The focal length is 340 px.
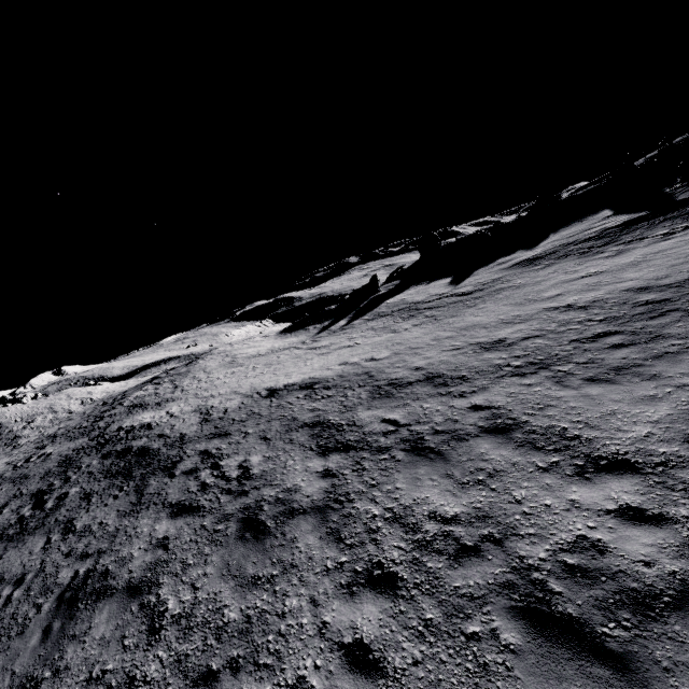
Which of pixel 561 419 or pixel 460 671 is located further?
pixel 561 419

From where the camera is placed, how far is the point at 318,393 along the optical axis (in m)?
14.0

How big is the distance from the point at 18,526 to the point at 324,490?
36.1ft

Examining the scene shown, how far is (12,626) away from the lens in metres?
7.19

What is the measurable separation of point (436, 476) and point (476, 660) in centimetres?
318

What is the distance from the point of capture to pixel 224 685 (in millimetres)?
4691

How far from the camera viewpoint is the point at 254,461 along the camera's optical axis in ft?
33.6

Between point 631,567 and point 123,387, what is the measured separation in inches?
1807

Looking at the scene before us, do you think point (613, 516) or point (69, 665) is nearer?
point (613, 516)

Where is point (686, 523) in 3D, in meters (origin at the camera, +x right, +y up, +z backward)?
(4.29, -2.25, -4.32)

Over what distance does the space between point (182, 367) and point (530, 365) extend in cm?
2823

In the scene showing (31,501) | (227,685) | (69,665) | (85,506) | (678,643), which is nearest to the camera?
(678,643)

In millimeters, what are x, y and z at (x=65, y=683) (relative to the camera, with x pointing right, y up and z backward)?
(-4549, -5513, -5609)

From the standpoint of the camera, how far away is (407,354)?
15031 millimetres

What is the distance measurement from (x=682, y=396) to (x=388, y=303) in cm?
2668

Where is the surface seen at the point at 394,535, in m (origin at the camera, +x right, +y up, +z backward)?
(0.87, -3.31, -5.96)

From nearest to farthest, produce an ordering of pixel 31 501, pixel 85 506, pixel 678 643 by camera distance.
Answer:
1. pixel 678 643
2. pixel 85 506
3. pixel 31 501

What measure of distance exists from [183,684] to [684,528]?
7048 millimetres

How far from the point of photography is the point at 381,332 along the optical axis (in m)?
21.8

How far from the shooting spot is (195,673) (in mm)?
5004

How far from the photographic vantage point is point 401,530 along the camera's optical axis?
6.02 m

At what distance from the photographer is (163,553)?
7707mm
